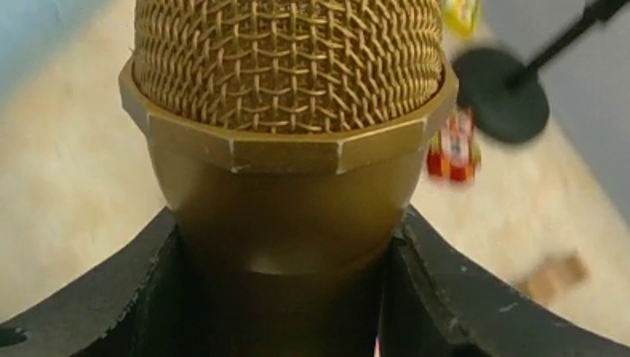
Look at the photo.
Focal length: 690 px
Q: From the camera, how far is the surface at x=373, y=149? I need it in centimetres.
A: The surface at x=373, y=149 sits about 10 centimetres away.
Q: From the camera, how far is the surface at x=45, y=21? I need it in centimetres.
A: The surface at x=45, y=21 sits about 38 centimetres away.
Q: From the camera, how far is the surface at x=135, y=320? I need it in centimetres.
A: The surface at x=135, y=320 sits about 8 centimetres away.
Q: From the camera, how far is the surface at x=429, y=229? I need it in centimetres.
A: The surface at x=429, y=229 sits about 12 centimetres away.
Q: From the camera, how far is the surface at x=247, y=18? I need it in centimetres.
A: The surface at x=247, y=18 sits about 9 centimetres away.
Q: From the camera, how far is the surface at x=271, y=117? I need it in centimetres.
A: The surface at x=271, y=117 sits about 9 centimetres away.
